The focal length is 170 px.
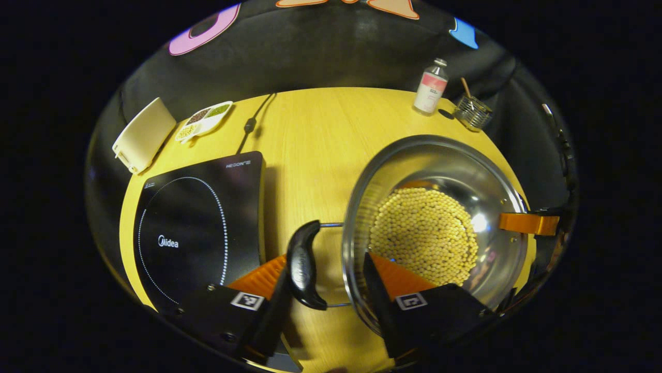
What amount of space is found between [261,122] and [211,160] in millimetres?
166

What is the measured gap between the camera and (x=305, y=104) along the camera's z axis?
0.33 m

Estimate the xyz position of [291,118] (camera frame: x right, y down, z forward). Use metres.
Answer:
(-0.079, -0.163, 0.300)

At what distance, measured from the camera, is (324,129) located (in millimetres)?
279

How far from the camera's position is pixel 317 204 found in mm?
205

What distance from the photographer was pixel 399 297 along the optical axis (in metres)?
0.07

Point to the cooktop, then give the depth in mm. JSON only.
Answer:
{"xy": [199, 223], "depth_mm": 133}

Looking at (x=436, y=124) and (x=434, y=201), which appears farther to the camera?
(x=436, y=124)

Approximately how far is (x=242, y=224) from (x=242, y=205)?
0.072 ft

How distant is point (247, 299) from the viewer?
0.06 metres

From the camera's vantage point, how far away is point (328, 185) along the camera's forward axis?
0.719 ft

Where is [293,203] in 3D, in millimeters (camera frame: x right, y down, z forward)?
(-47, 20, 204)

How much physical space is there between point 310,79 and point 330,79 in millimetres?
56

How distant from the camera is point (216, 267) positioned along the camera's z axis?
0.366 feet

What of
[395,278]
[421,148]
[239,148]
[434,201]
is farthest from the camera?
[239,148]

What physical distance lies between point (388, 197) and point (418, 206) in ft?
0.14

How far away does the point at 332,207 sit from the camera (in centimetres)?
20.2

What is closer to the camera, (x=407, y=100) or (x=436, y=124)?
(x=436, y=124)
